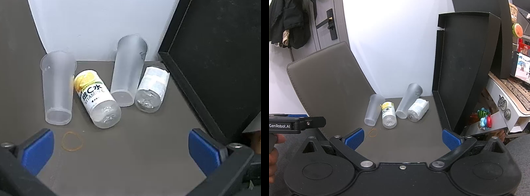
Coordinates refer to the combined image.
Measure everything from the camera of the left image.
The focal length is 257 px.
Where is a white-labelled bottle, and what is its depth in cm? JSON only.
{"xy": [151, 89], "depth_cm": 52.6}
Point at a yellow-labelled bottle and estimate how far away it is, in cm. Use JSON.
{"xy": [96, 97], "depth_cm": 48.8}
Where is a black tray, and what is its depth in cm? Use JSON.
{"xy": [250, 37], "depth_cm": 43.5}
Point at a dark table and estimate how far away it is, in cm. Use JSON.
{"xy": [142, 150], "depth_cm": 47.2}
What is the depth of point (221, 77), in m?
0.52
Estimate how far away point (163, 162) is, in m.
0.46
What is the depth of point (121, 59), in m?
0.58
